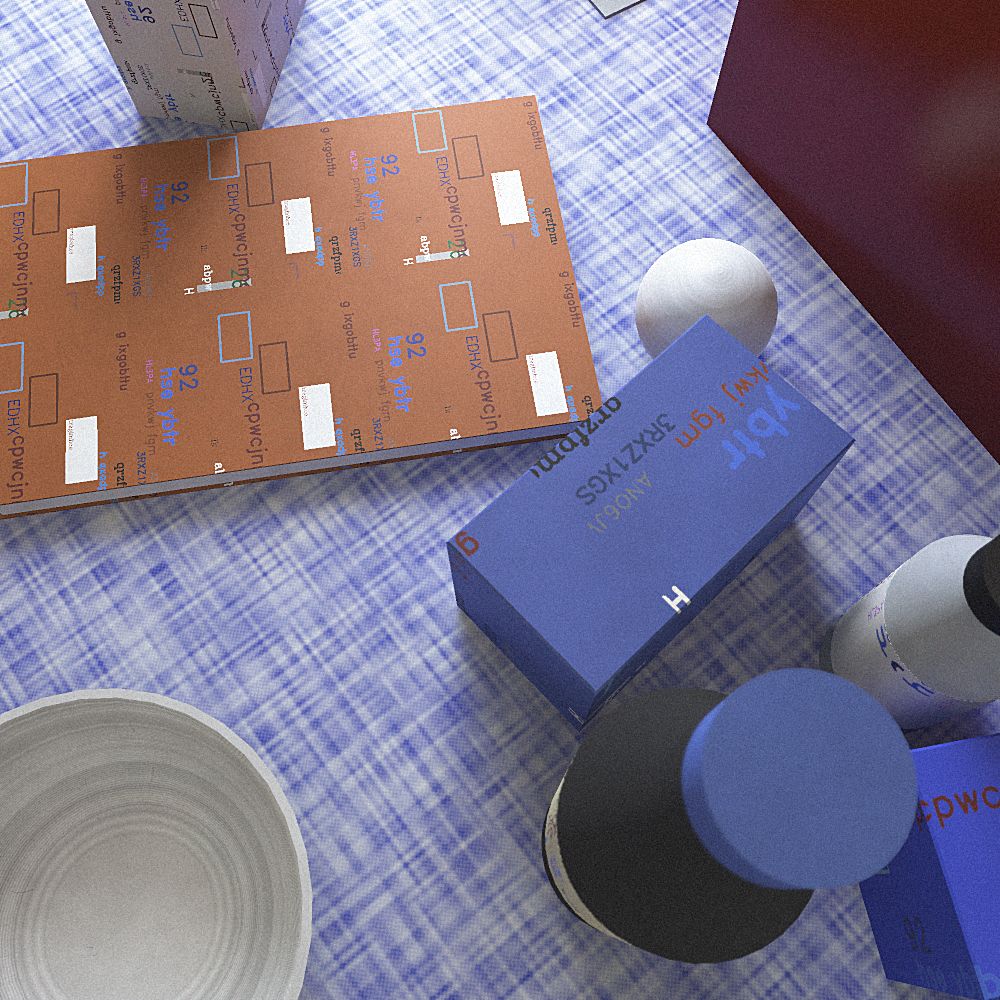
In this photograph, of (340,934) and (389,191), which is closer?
(340,934)

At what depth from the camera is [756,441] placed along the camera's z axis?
32.7 cm

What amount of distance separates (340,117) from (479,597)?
0.266 meters

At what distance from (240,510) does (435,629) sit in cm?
9.4

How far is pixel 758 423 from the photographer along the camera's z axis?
0.330m

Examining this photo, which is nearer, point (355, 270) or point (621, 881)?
point (621, 881)

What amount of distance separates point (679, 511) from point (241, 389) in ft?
0.629

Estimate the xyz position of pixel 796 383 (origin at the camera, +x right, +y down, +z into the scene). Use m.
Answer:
(0.126, -0.050, 0.421)

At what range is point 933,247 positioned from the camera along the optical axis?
1.240ft

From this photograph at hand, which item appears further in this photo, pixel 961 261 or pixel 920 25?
pixel 961 261

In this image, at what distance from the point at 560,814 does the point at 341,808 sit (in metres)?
0.153

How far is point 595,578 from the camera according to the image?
31.1 centimetres

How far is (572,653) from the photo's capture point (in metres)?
0.302

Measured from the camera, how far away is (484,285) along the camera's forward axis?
423mm

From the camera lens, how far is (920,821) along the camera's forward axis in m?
0.288

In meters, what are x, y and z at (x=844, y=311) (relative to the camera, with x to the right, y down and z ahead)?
(0.151, -0.083, 0.434)

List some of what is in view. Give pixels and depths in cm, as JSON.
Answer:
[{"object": "bottle", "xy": [727, 812], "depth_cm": 13.7}]

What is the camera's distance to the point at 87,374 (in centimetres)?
40.8
